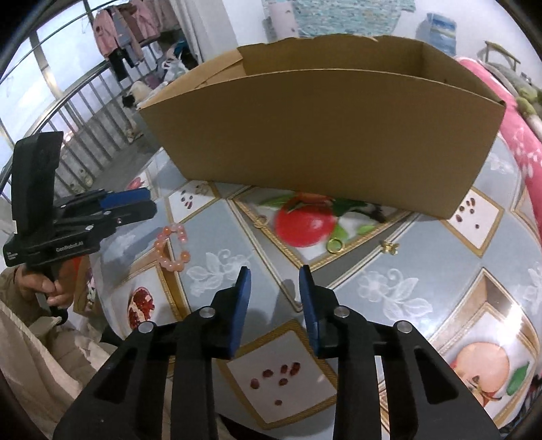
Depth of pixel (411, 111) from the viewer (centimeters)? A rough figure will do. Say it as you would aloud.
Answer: eight centimetres
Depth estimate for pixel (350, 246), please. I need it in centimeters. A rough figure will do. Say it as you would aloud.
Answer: fifteen centimetres
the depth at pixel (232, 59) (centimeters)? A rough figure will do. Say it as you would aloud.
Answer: twenty-five centimetres
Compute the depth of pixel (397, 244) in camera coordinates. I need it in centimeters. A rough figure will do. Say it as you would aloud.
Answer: fourteen centimetres
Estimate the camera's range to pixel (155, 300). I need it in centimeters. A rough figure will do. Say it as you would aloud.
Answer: sixteen centimetres
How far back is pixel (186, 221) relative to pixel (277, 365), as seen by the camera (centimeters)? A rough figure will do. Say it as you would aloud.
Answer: nine centimetres
